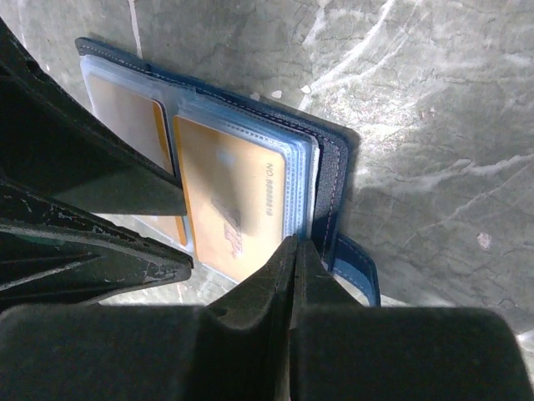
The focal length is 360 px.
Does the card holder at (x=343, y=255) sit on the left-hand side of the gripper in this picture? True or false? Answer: False.
